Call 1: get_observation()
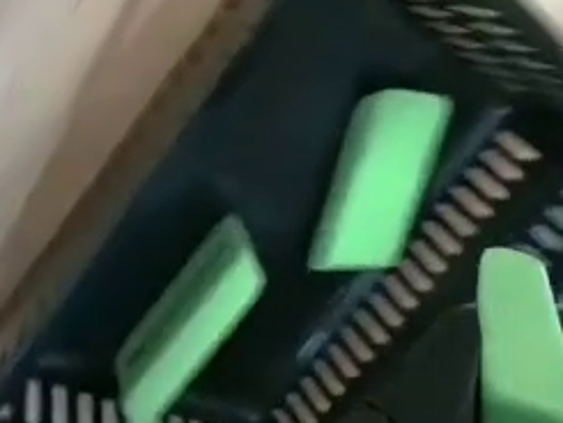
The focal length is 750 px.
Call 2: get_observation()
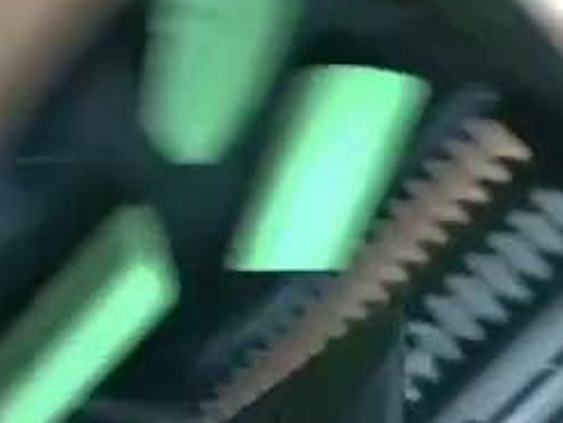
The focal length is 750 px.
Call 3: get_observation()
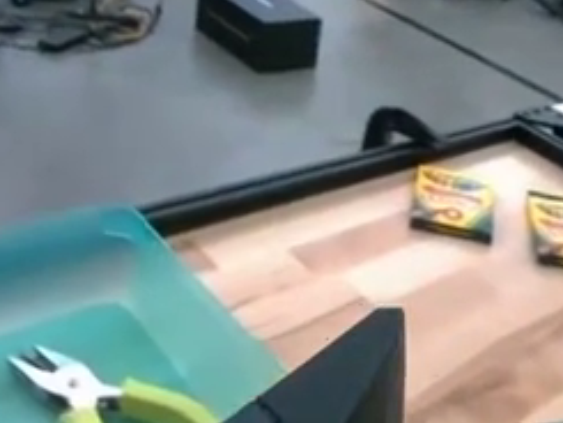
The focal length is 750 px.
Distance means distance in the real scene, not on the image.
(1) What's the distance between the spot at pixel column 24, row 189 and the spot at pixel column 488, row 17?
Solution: About 2777 mm
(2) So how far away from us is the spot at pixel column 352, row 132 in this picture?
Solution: About 2677 mm
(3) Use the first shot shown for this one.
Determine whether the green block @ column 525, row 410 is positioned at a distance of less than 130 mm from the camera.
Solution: Yes
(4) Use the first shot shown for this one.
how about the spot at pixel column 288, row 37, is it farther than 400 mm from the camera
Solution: No
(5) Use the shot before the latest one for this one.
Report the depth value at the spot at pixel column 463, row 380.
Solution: About 161 mm
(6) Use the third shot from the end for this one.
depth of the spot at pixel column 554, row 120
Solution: About 191 mm
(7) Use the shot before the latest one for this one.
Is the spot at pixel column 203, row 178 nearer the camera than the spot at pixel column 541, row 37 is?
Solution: No
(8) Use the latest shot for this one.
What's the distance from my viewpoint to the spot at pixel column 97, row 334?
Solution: About 479 mm
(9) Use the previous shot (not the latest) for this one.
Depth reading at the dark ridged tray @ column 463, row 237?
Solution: About 168 mm
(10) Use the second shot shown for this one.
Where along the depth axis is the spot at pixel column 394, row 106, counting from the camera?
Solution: About 156 mm
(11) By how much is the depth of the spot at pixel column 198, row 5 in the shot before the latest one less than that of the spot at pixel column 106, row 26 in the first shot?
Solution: 36 mm
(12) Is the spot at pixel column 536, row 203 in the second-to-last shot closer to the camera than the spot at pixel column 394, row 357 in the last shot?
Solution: No
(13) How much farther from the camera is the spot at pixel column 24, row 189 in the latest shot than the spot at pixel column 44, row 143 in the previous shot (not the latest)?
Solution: 2038 mm
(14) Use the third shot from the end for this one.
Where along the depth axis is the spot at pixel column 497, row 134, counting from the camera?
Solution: About 208 mm
